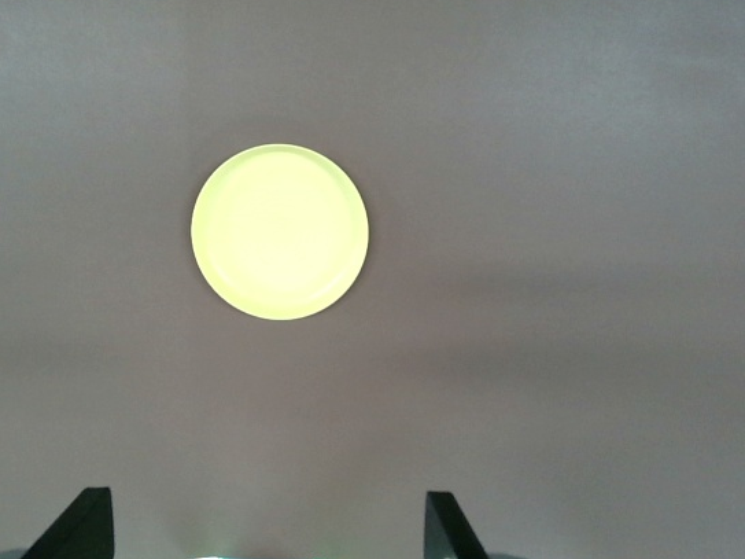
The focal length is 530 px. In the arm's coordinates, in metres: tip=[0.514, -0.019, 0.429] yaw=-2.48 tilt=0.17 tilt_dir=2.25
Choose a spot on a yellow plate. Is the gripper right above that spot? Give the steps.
Yellow plate: pixel (280, 234)
Going straight down, the gripper lands at: (293, 254)
Offset right in the picture ≈ -0.014 m
Offset up in the picture ≈ 0.023 m
Picture right, in the arm's axes = (cos(yaw), sin(yaw)) = (cos(-2.48), sin(-2.48)) = (-0.789, -0.614)
Picture up, in the arm's axes = (-sin(yaw), cos(yaw)) = (0.614, -0.789)
Move = offset right × picture right + offset up × picture up = -0.014 × (-0.789, -0.614) + 0.023 × (0.614, -0.789) = (0.025, -0.010) m
Target = tip + move = (0.514, -0.019) + (0.025, -0.010) = (0.539, -0.029) m
Distance to move = √(0.025² + (-0.010)²) = 0.027 m
Lined up (within 0.02 m)? 0.027 ≥ 0.02, so no
